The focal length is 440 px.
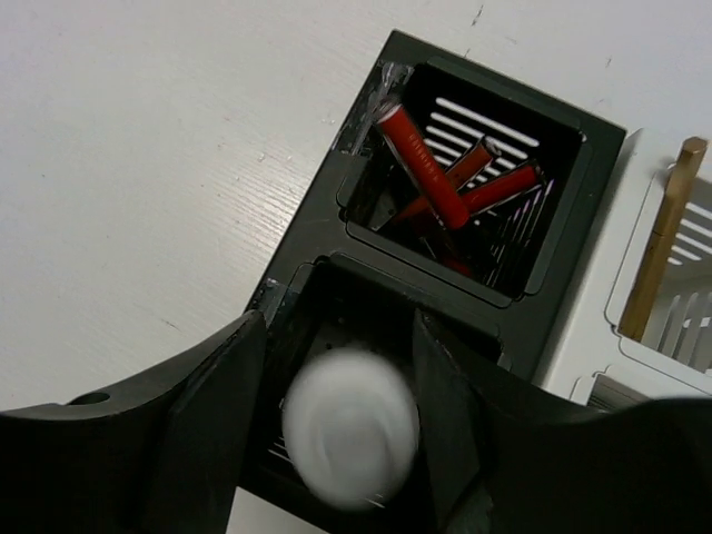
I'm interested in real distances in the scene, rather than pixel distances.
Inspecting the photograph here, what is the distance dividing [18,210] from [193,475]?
30.1 cm

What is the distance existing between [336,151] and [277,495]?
0.418 ft

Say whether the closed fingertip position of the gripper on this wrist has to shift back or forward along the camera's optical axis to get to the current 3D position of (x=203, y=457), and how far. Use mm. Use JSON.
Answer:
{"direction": "back", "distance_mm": 59}

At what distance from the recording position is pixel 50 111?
0.308 meters

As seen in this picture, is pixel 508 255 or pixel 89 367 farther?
pixel 89 367

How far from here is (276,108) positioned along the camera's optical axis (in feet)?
1.028

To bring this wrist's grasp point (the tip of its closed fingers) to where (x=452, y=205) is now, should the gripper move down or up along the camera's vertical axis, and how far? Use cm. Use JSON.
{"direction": "up", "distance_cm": 4.6}

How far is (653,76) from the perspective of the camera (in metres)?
0.327

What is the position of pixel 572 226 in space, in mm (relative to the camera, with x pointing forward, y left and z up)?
(167, -83, 18)

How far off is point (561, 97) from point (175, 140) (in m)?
0.284

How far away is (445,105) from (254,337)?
0.437 ft

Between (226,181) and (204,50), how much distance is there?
105 mm

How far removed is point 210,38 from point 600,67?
0.294 metres

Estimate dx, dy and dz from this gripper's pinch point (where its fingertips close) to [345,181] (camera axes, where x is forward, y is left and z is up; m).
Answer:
(0.019, -0.002, 0.052)

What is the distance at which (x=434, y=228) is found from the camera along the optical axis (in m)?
0.220

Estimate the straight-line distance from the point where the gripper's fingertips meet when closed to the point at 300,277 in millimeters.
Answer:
24

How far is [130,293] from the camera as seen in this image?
0.943ft

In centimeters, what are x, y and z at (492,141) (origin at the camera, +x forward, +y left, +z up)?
(20.1, -6.3, 6.1)

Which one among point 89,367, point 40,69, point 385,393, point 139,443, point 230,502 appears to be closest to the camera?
point 139,443

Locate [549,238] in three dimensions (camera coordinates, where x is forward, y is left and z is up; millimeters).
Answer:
(166, -74, 13)

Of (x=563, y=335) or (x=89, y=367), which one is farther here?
(x=89, y=367)

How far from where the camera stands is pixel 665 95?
1.064 ft

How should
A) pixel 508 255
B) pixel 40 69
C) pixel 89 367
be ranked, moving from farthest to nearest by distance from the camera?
pixel 40 69 → pixel 89 367 → pixel 508 255

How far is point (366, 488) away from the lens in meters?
0.138

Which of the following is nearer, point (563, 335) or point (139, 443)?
point (139, 443)

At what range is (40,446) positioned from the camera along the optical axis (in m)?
0.047

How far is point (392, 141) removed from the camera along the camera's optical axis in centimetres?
17.4
